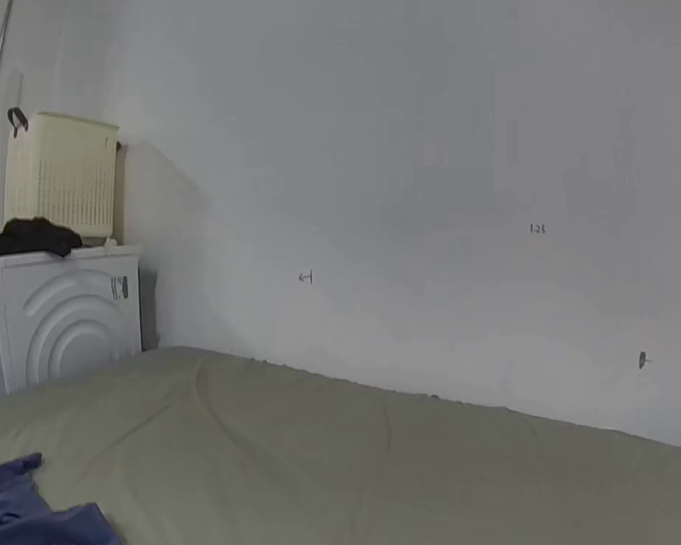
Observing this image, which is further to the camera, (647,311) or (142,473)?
(647,311)

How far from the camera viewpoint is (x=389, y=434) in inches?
30.19

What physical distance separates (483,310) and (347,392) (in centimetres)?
41.9

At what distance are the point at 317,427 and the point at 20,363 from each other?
832 millimetres

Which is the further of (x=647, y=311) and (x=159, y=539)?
(x=647, y=311)

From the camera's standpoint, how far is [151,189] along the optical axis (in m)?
1.486

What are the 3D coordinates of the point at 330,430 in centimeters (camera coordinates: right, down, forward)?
(-1.5, 29.9, 75.9)

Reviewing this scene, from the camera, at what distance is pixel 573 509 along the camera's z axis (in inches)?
20.28

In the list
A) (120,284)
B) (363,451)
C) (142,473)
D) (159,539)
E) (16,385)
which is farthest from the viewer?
(120,284)

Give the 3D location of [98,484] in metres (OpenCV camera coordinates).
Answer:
(-0.345, 0.289, 0.472)

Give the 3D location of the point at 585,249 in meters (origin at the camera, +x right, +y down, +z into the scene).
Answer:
(0.626, -0.090, 0.980)

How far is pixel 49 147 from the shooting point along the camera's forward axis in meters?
1.165

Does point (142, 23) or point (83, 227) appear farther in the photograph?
point (142, 23)

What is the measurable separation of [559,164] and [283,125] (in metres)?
0.796

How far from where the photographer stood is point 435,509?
1.666 ft

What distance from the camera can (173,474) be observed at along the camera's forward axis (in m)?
0.529

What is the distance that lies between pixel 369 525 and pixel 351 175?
0.953 m

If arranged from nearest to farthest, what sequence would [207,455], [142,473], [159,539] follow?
[159,539], [142,473], [207,455]

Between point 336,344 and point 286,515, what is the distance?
77.0 centimetres

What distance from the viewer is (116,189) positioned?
60.63 inches

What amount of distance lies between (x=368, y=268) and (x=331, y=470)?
678 mm

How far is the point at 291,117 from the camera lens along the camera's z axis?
1.266m

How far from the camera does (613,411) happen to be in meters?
0.938
